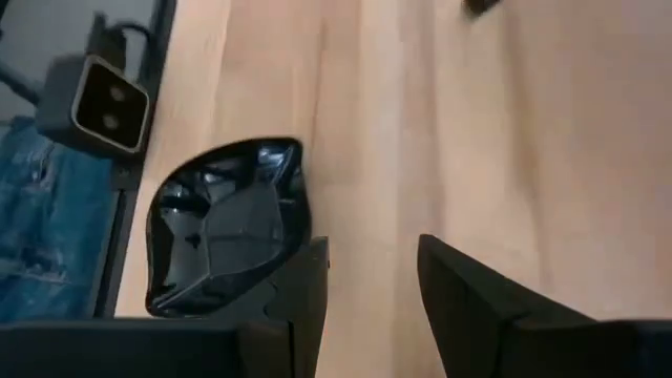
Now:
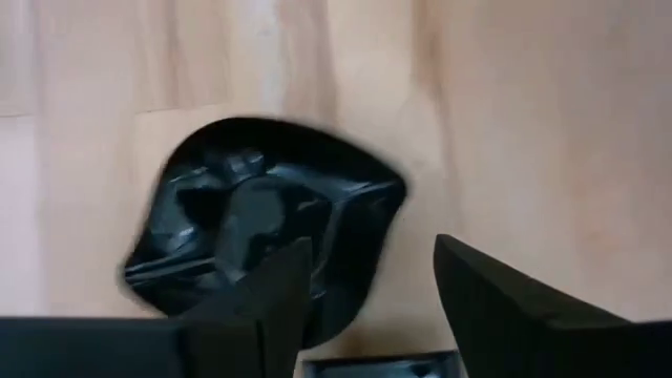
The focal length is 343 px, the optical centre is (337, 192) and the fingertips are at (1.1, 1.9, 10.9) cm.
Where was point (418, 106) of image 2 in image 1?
[514, 206]
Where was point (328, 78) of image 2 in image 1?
[435, 179]
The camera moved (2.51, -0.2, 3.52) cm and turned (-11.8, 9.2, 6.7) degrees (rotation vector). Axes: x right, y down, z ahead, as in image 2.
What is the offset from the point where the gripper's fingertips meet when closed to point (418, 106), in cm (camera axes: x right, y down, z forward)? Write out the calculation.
In image 1: (514, 206)
Lens distortion: small
Without the rotation = (514, 206) rotated by (11.8, -9.2, -6.7) degrees = (448, 119)
Shift in x = 448 − 418 = 30 px
Pixels from centre = 448 − 337 = 111 px
Depth = (focal length × move right − pixels from centre × move ahead) ÷ shift = (343 × 2.51 − 111 × 3.52) ÷ 30 = (860.93 − 390.72) ÷ 30 = 470.21 ÷ 30 = 15.7 cm
Right of the camera = (x − centre x) × depth ÷ focal length = (418 − 337) × 15.7 ÷ 343 = 3.7 cm
Down from the camera = (y − centre y) × depth ÷ focal length = (106 − 192) × 15.7 ÷ 343 = -3.9 cm
Offset = (right, down, depth) − fingertips = (3.7, -3.9, 15.7) − (1.1, 1.9, 10.9) = (2.6, -5.8, 4.8) cm
Between the fingers? no
